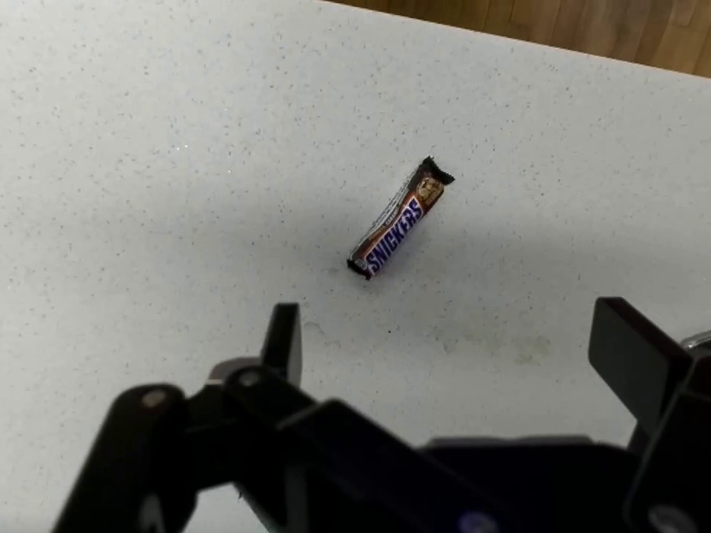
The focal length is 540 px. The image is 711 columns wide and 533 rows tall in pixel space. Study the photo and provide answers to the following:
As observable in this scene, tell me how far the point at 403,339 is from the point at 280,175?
0.693 feet

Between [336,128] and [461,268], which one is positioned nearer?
[336,128]

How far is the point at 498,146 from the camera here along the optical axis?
0.502 metres

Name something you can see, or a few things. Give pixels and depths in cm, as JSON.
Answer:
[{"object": "white countertop", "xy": [49, 222], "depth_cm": 46.5}]

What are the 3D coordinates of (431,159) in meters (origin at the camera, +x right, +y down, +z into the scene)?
(0.067, -0.095, 0.479)

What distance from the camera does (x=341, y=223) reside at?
19.91 inches

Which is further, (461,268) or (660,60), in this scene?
(660,60)

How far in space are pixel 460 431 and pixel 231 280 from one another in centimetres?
31.1

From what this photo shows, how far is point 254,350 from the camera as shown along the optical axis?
0.539m

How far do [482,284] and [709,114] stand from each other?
0.877 ft

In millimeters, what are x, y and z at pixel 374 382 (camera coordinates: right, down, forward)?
(20, 123, 574)

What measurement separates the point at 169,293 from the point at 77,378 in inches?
5.04

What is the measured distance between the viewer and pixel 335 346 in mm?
552

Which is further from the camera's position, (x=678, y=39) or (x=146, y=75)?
(x=678, y=39)

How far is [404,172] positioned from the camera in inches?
19.57

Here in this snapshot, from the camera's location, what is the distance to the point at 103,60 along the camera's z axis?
42.7 cm

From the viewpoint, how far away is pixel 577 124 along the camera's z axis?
1.660 feet

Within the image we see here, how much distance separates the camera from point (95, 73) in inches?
16.89
